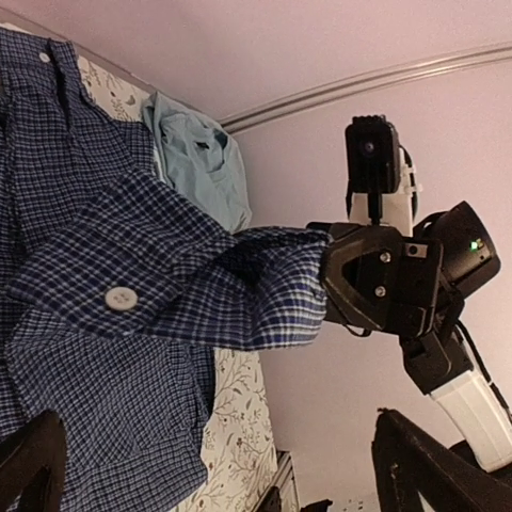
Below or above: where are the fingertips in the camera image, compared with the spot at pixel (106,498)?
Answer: Above.
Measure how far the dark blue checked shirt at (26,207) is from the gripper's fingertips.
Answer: 0.245 m.
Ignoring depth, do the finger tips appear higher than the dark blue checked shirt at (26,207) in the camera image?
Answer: No.
